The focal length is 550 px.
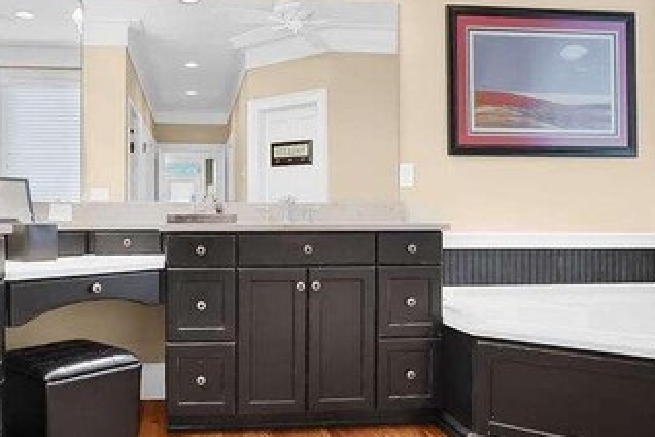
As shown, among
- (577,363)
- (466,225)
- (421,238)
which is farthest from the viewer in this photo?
(466,225)

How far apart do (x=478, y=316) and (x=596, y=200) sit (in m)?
1.22

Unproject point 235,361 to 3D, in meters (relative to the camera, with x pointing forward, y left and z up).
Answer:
(2.40, 0.42, -0.64)

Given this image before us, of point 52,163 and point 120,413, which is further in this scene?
point 52,163

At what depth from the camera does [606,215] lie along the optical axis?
330cm

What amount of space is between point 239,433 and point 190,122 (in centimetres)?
156

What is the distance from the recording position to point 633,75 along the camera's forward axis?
10.9 feet

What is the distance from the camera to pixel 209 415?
2.38 m

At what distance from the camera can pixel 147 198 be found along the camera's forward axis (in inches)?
107

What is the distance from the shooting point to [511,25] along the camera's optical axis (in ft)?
10.4

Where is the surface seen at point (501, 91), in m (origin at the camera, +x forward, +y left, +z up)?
(3.14, -0.90, 0.68)

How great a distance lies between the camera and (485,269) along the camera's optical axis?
10.1 feet

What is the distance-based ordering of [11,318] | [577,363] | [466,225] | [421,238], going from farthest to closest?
[466,225]
[421,238]
[577,363]
[11,318]

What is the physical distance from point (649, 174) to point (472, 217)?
1.03 meters

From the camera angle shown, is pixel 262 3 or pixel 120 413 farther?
pixel 262 3

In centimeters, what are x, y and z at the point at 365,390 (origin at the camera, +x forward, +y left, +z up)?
(255, -15, -78)

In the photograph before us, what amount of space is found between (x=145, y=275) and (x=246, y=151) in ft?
2.99

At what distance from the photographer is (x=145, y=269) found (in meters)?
2.24

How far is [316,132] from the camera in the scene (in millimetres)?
2917

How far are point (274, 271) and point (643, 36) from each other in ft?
8.14

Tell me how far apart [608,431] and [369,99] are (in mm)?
1801

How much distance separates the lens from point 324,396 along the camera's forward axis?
250 cm
